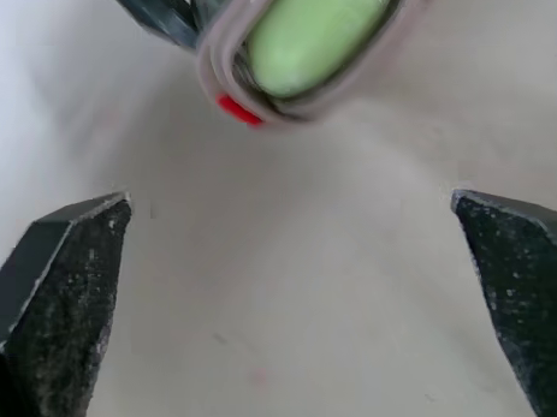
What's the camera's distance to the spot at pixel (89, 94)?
approx. 29.2 cm
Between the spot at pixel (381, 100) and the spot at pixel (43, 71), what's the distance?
approx. 28.9 cm
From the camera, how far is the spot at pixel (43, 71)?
approx. 34.6 cm
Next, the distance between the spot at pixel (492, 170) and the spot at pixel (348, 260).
approx. 5.3 cm
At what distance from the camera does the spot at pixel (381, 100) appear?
approx. 16.9 cm
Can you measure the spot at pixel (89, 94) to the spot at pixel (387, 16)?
approx. 22.8 cm
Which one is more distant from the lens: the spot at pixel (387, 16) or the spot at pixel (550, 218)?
the spot at pixel (387, 16)
